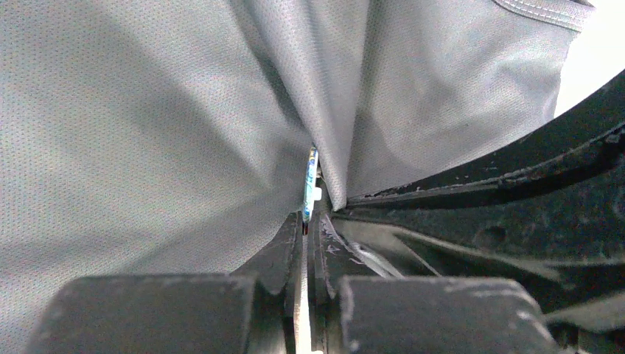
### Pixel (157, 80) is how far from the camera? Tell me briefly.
Roughly 12.4 cm from the viewpoint.

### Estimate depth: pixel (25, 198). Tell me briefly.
Close to 11.5 cm.

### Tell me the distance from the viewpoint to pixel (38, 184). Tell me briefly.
That's 11.6 cm.

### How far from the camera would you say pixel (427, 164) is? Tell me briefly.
Depth: 18.3 cm.

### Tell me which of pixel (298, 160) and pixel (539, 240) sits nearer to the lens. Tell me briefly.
Looks like pixel (539, 240).

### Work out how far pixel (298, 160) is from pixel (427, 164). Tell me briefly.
approx 7.8 cm

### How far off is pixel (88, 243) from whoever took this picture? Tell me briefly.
About 12.2 cm.

